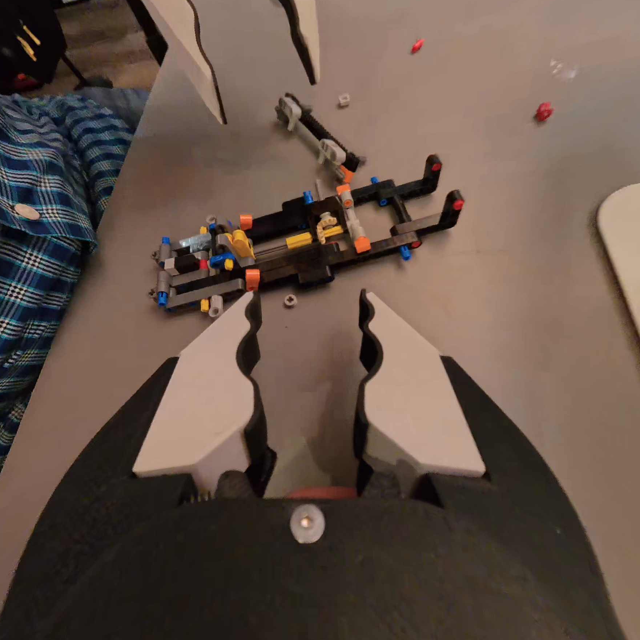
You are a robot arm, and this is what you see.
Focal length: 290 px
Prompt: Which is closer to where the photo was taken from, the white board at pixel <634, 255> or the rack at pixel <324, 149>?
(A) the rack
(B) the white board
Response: B

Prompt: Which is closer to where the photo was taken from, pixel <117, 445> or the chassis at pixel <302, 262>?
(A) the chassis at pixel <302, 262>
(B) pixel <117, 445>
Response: B

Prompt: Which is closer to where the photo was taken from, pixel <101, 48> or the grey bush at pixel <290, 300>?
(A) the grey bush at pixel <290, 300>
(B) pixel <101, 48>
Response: A

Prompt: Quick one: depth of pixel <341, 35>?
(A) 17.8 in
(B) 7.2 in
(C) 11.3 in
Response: C

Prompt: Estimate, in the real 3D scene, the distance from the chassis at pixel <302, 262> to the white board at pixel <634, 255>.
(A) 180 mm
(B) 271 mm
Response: A

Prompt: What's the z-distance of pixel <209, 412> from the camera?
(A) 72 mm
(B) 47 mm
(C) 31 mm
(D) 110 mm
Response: A

